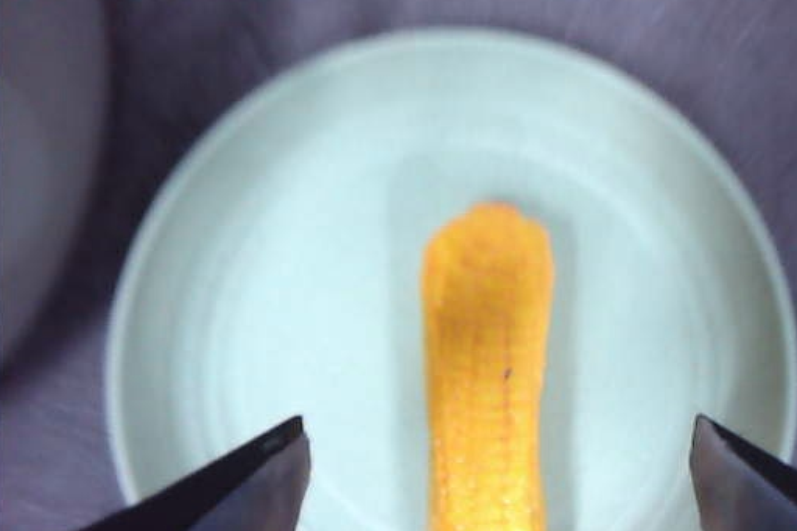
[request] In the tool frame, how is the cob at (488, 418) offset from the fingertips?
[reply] Left 0.4 cm, down 2.8 cm, forward 5.2 cm.
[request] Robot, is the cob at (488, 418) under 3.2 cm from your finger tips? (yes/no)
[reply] No.
